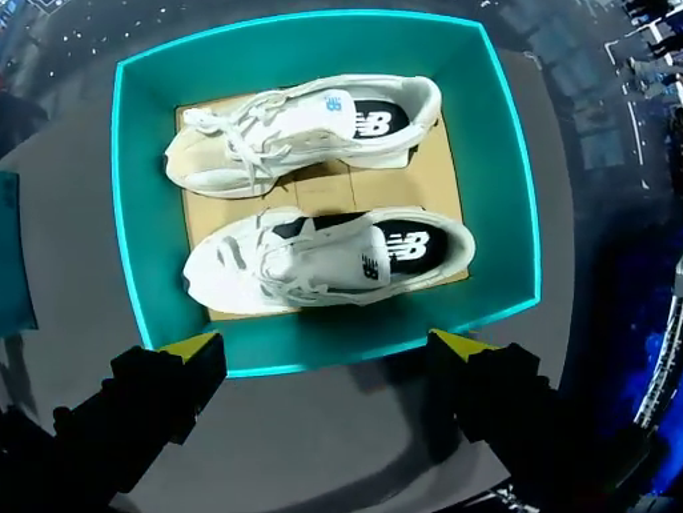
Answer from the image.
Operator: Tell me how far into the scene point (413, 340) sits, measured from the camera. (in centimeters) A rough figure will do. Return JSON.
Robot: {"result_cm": 22}
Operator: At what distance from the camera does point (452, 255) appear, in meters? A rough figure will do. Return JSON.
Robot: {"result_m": 0.27}
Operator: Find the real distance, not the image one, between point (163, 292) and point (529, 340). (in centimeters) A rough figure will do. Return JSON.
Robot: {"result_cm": 54}
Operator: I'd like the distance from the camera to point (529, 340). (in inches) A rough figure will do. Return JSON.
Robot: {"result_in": 16}
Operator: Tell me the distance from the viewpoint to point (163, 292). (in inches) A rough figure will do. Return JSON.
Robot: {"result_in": 9}
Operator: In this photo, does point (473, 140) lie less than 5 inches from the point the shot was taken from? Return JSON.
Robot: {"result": false}
